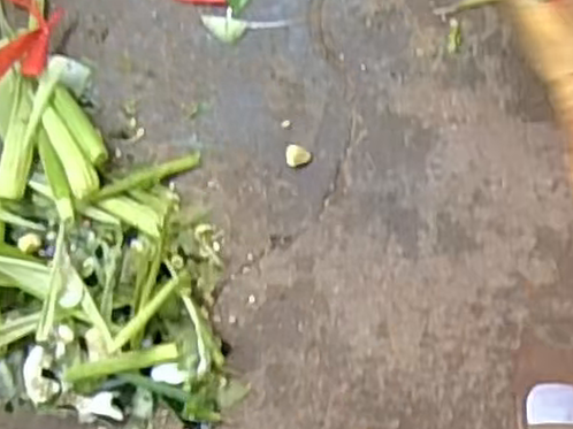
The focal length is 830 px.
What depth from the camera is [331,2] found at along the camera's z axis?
3.755 feet

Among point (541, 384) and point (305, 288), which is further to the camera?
point (305, 288)

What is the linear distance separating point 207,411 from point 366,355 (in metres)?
0.231

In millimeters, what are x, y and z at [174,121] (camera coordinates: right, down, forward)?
(-158, -132, 1179)

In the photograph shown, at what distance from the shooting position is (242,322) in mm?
1154

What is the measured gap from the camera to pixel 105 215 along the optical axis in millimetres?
1169

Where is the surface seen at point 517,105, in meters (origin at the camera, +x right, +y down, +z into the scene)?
(0.304, -0.144, 1.098)

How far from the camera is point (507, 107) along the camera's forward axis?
109.8 centimetres

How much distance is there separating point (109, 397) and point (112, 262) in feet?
0.646

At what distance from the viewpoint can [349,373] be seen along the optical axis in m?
1.131

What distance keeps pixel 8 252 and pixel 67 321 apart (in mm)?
130

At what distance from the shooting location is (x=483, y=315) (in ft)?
3.618

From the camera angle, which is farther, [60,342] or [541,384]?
[60,342]

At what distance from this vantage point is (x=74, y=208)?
1161 mm

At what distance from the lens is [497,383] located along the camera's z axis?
3.606 ft

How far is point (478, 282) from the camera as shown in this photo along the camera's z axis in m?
1.103

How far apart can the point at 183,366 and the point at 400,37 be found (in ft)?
1.755

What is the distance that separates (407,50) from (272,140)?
0.221 m

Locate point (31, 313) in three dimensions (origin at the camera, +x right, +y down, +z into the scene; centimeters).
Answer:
(-35.5, 13.8, 116.3)

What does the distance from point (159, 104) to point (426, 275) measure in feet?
1.456

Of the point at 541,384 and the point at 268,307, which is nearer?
the point at 541,384
